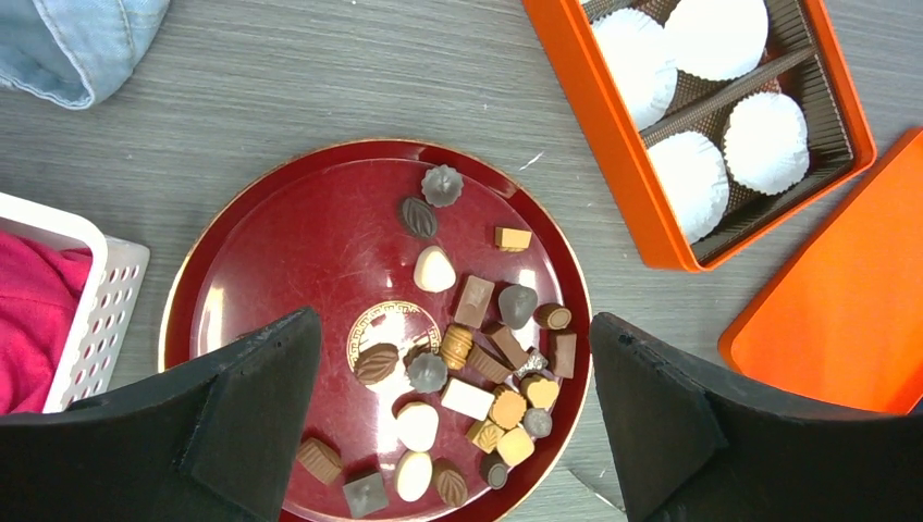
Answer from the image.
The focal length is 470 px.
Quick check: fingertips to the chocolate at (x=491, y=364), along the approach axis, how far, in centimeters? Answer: around 8.4cm
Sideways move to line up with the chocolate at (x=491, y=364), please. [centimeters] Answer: right 2.5cm
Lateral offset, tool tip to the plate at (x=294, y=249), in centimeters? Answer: left 11.6cm
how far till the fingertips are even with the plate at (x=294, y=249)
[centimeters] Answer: around 14.0cm
